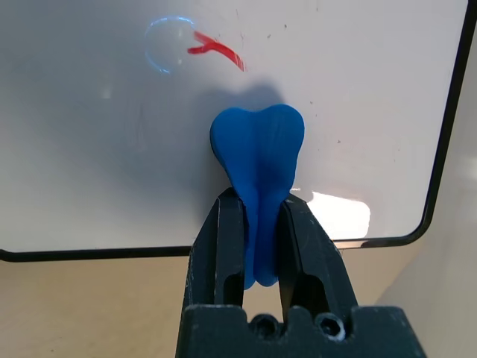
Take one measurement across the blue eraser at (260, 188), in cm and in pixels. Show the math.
Actual span ≈ 6.8 cm
Endpoints: (255, 110), (267, 285)
Span in the image = √((267 - 255)² + (285 - 110)²) = 175 px
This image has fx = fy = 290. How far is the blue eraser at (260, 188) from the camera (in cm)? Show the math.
Distance from the camera = focal length · actual span / span in the image = 290 · 6.8 / 175 = 11.3 cm
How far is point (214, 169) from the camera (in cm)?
13.9
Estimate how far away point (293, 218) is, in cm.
10.0
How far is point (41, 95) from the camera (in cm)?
11.8
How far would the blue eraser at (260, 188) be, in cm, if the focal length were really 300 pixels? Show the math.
Distance from the camera = focal length · actual span / span in the image = 300 · 6.8 / 175 = 11.7 cm
